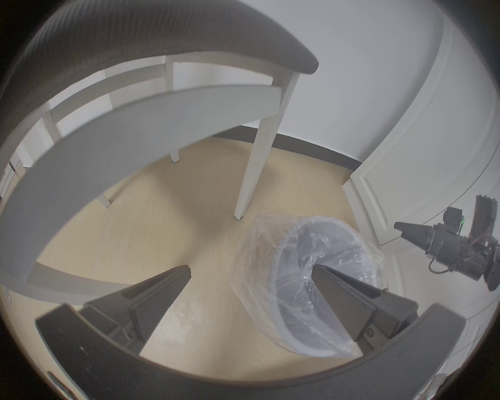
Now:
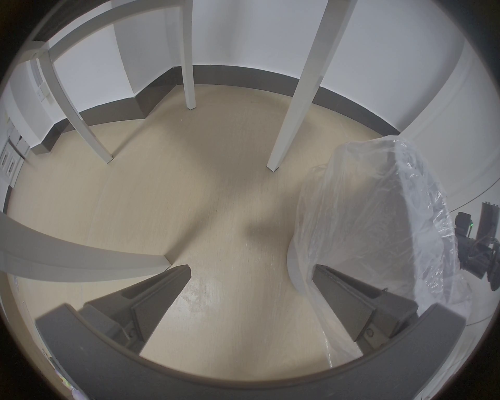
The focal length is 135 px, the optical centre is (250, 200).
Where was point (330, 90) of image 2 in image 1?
[291, 136]
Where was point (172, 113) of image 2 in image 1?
[159, 164]
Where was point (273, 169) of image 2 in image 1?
[238, 217]
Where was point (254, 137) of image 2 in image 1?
[225, 190]
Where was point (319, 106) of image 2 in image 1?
[283, 150]
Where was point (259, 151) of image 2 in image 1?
[228, 203]
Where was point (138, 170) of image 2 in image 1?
[134, 217]
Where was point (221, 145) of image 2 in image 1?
[199, 199]
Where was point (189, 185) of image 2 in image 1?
[175, 233]
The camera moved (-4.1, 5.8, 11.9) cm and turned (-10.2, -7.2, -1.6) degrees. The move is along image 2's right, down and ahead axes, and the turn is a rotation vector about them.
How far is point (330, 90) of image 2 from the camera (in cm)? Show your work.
Match in image 1: (291, 136)
Lens distortion: too large to triangulate
Depth by eye ≈ 45.6 cm
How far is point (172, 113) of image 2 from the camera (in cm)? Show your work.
Match in image 1: (159, 164)
Lens distortion: too large to triangulate
Depth by eye ≈ 38.6 cm
